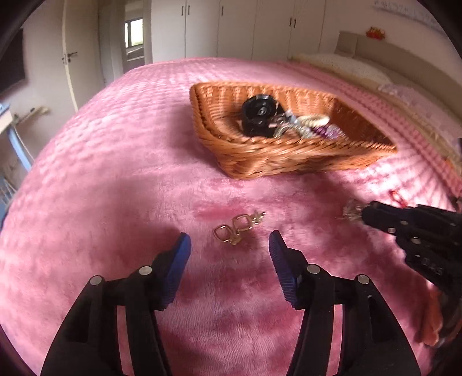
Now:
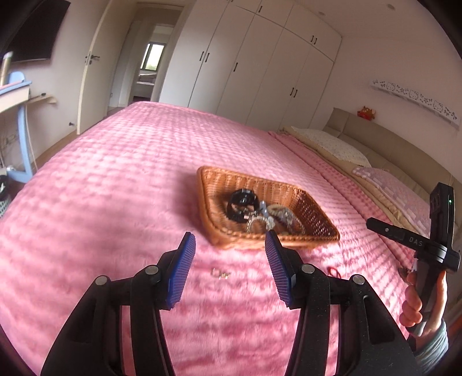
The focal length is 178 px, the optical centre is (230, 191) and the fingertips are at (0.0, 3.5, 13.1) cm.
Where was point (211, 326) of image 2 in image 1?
[239, 318]
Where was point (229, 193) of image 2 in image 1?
[241, 109]
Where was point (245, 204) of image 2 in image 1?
[266, 116]
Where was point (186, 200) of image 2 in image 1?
[186, 129]
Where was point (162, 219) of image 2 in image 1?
[154, 159]
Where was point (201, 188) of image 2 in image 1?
[196, 105]
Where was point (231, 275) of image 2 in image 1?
[265, 217]
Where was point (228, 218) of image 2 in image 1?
[246, 136]
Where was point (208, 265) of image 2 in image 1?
[225, 208]
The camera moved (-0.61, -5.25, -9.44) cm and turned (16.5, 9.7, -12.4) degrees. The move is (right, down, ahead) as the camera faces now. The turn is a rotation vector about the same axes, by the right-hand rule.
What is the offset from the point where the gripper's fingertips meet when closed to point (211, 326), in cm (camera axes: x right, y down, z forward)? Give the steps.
Same point in image 1: (239, 318)
Lens distortion: too large to triangulate
Depth by eye ≈ 15.9 cm
Right of the camera ≈ -2.2 cm
Down from the camera ≈ 15.4 cm
From the fingertips = (right, down, depth) - fingertips = (-2.2, 15.4, 15.9) - (0.0, 3.5, 13.1) = (-2.2, 11.9, 2.8) cm
Is that point where the fingertips would close? no
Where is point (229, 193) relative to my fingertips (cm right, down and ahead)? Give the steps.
Same point in image 1: (241, 109)
Lens distortion: too large to triangulate
Depth by eye ≈ 39.0 cm
Right of the camera ≈ -0.4 cm
Down from the camera ≈ 0.6 cm
From the fingertips = (right, down, depth) - fingertips = (-0.4, 0.6, 39.0) - (0.0, 3.5, 13.1) = (-0.4, -2.9, 25.9) cm
Is that point where the fingertips would close? no
